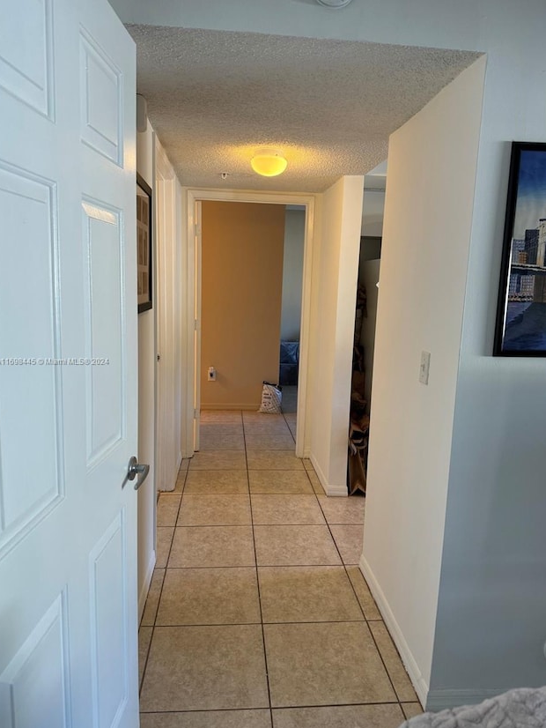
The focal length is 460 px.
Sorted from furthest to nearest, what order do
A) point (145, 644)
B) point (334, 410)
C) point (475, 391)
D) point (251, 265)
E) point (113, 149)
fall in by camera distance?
1. point (251, 265)
2. point (334, 410)
3. point (145, 644)
4. point (475, 391)
5. point (113, 149)

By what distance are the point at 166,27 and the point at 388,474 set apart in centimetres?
182

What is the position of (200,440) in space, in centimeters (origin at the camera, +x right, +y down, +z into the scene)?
(-68, 71, 428)

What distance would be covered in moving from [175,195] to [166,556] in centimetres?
221

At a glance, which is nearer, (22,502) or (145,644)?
(22,502)

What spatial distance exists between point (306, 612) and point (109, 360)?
1.57m

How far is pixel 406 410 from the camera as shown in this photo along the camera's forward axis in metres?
1.86

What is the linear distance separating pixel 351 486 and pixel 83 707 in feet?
8.00

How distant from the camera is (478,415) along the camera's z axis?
148 cm

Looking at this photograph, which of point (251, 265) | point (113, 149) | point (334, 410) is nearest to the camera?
point (113, 149)

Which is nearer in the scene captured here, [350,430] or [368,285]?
[350,430]

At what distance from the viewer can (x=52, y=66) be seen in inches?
33.1

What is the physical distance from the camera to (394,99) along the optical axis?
5.47 ft

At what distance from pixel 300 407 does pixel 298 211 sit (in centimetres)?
360

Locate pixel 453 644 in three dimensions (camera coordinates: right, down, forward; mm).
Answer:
(633, 981, 1599)

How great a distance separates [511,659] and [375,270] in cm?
321

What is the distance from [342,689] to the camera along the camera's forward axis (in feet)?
5.55

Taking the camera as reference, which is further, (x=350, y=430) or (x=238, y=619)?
(x=350, y=430)

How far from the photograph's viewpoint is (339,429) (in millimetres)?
3207

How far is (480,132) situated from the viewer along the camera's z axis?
135 centimetres

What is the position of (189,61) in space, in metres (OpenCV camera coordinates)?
(-0.27, -0.97, 1.46)

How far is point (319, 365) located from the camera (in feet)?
11.9

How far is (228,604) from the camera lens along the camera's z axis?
2.11 meters
